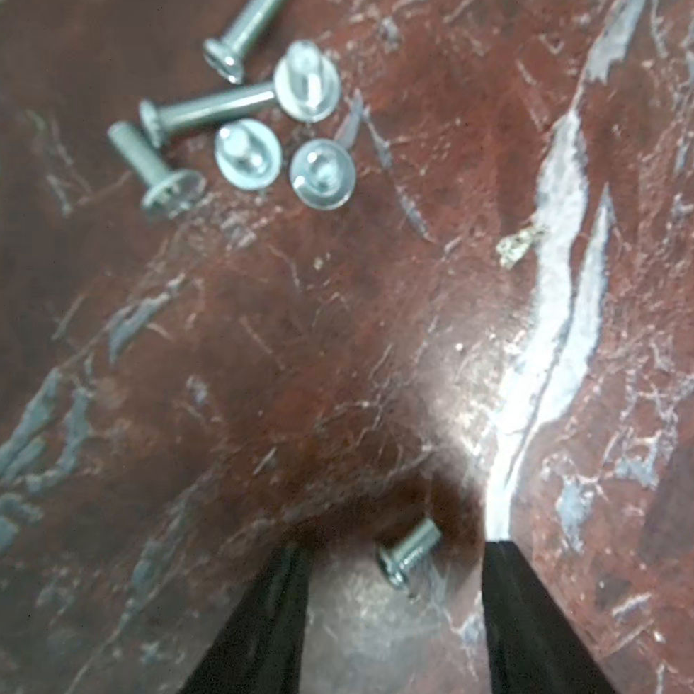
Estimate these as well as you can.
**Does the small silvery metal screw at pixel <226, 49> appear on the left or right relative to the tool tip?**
left

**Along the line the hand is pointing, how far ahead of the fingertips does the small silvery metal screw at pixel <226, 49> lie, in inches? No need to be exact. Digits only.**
1

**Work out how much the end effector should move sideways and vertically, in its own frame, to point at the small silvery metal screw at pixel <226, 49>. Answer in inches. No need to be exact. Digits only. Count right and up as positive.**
(-1, 3)

